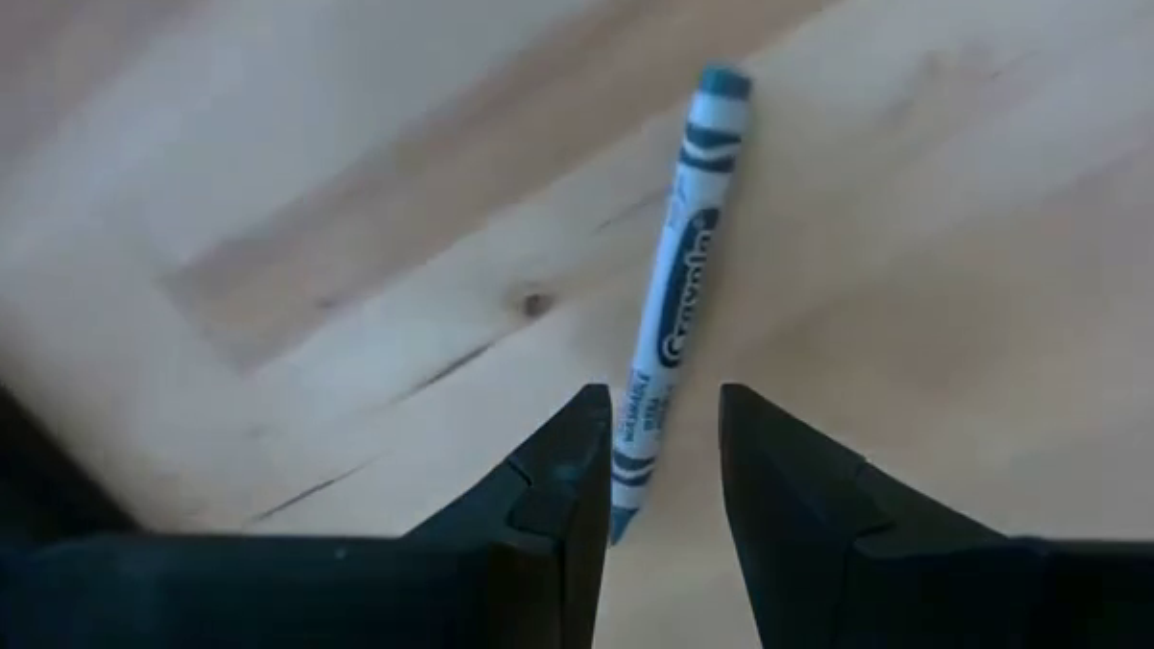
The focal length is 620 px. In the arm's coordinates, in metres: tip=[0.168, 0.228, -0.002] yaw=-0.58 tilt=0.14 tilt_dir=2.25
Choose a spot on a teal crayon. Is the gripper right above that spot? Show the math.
Teal crayon: at (680, 287)
Going straight down, the gripper lands at: (673, 406)
Offset right in the image ≈ 0.000 m
Offset up in the image ≈ 0.023 m
Image right, in the arm's axes = (cos(yaw), sin(yaw)) = (cos(-0.58), sin(-0.58)) = (0.836, -0.548)
Image up, in the arm's axes = (-sin(yaw), cos(yaw)) = (0.548, 0.836)
Move = offset right * image right + offset up * image up = 0.000 * (0.836, -0.548) + 0.023 * (0.548, 0.836) = (0.013, 0.019) m
New position = tip + move = (0.168, 0.228) + (0.013, 0.019) = (0.181, 0.247) m
Distance to move = sqrt(0.013^2 + 0.019^2) = 0.023 m
Lined up (within 0.02 m)? 0.023 >= 0.02, so no
